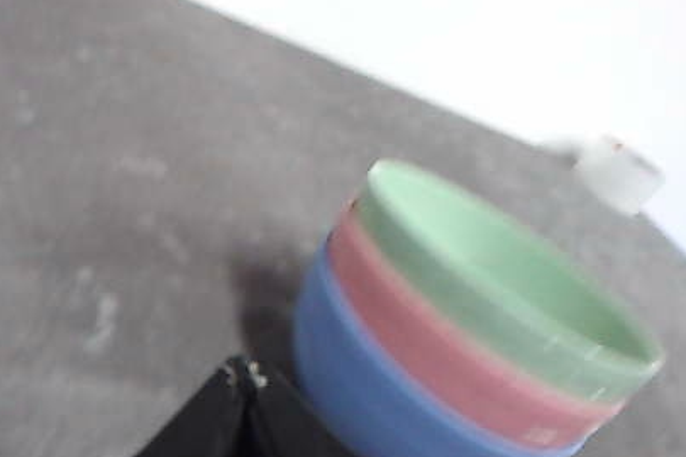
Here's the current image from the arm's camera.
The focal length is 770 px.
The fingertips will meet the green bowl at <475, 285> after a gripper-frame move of 8.4 cm to the right, 4.7 cm down and 14.2 cm forward.
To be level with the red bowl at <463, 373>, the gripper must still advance 13.5 cm.
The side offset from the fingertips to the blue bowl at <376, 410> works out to 5.3 cm to the right.
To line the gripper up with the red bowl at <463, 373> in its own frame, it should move 8.1 cm to the right and 8.0 cm down.
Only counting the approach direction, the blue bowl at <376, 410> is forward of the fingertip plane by 14.8 cm.
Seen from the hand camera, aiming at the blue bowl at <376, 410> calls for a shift down.
